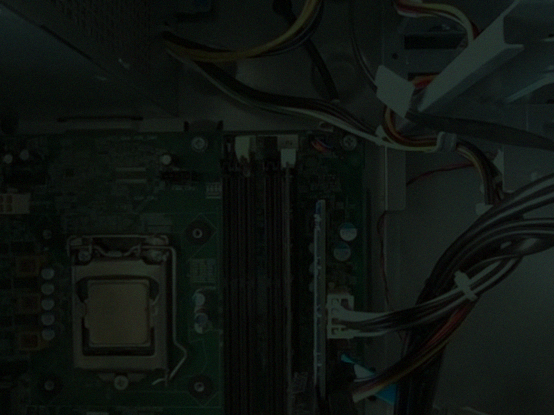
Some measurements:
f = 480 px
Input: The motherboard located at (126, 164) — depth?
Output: About 236mm.
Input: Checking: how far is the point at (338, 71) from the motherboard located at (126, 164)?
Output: About 116mm.
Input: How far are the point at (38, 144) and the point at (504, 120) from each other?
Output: About 215mm.
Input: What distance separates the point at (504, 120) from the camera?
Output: About 181mm.
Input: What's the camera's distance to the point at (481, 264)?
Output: About 172mm.
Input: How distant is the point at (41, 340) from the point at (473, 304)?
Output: About 199mm.
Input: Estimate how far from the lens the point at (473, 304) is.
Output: About 171mm.
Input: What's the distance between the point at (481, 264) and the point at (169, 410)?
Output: About 164mm.
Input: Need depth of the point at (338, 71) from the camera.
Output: About 241mm.
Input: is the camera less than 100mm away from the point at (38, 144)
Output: No.
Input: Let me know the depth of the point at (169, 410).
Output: About 235mm.
